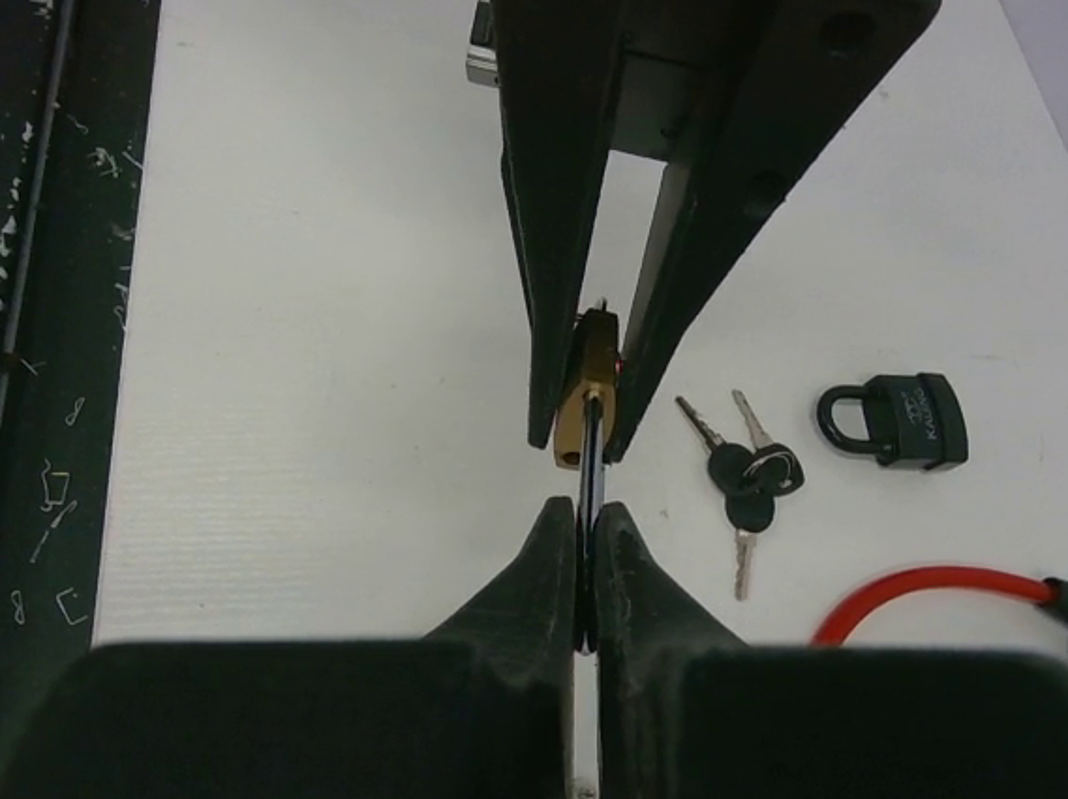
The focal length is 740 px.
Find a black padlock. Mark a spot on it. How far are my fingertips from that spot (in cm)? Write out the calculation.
Where the fingertips would meet: at (588, 520), depth ≈ 14.9 cm
Black padlock: at (913, 411), depth ≈ 41.3 cm
Forward = object depth - fingertip depth = 41.3 - 14.9 = 26.4 cm
Right of the fingertips ≈ 18.2 cm
Down from the fingertips ≈ -2.8 cm
Total distance = √(forward² + right² + down²) = √(26.4² + 18.2² + (-2.8)²) = 32.2 cm
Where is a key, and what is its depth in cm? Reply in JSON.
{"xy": [776, 471], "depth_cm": 38.0}
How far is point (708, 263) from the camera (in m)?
0.145
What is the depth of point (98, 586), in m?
0.268
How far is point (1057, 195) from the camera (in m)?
0.608
